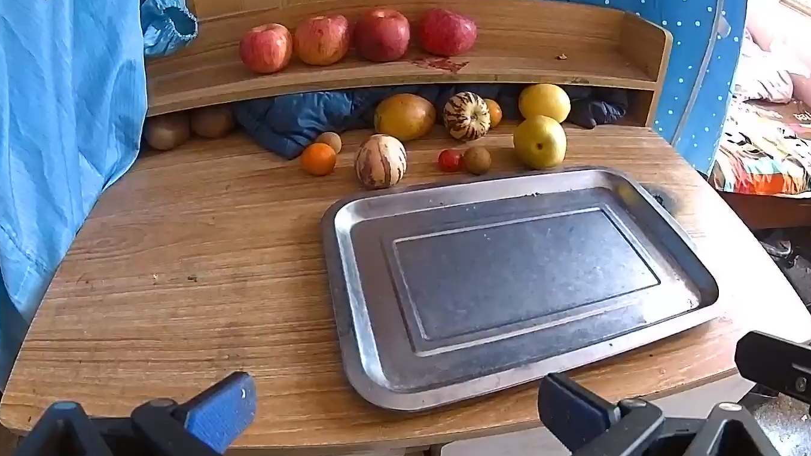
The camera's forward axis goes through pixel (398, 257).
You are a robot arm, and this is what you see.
Q1. Write the position of the yellow lemon relative to the camera as x, y, z, in inches, using the axes x right, y down, z forward.
A1. [6.6, -7.5, 18.3]

Q2. Using the camera axes x right, y down, z forward, what are the x, y, z coordinates of the yellow-orange mango in inches?
A2. [0.3, -6.1, 17.2]

Q3. What is the position of the pale striped melon in inches, measured from the camera along the axes x right, y down, z forward?
A3. [-0.6, -3.7, 15.0]

Q4. Taking the camera as the origin, where is the brown kiwi? Express it as x, y, z in inches along x right, y down, z forward.
A4. [3.0, -4.1, 16.1]

